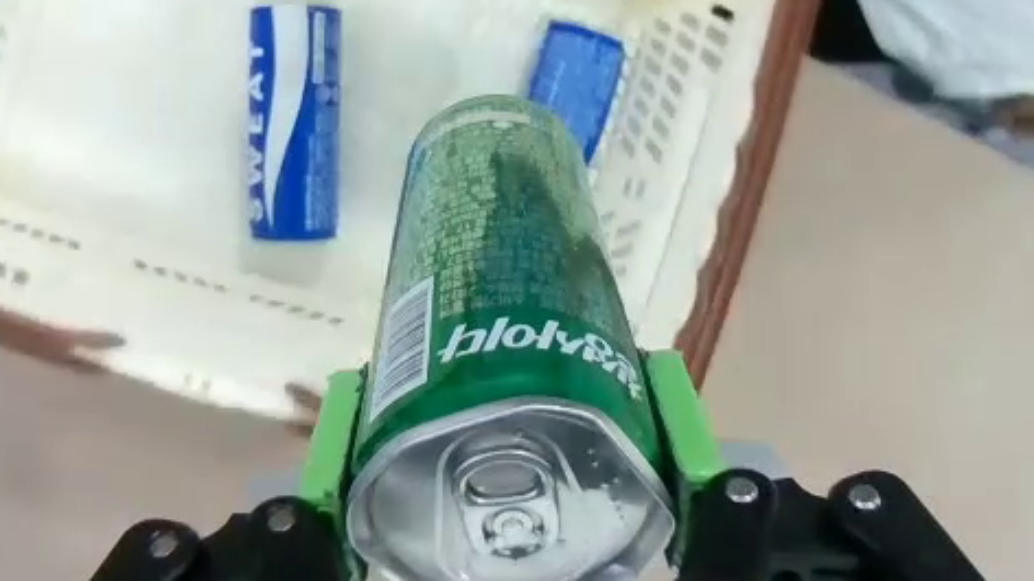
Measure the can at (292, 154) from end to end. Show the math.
Real span ≈ 12.9 cm
Edge pixels: (291, 240), (295, 3)
Span in the image = sqrt((295 - 291)^2 + (240 - 3)^2) = 237 px
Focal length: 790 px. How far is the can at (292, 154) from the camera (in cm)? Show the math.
Depth = focal length * real span / span in the image = 790 * 12.9 / 237 = 43.0 cm
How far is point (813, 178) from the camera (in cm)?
53.9
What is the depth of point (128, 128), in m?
0.456
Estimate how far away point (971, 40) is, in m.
0.535
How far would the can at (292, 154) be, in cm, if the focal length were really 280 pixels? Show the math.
Depth = focal length * real span / span in the image = 280 * 12.9 / 237 = 15.2 cm
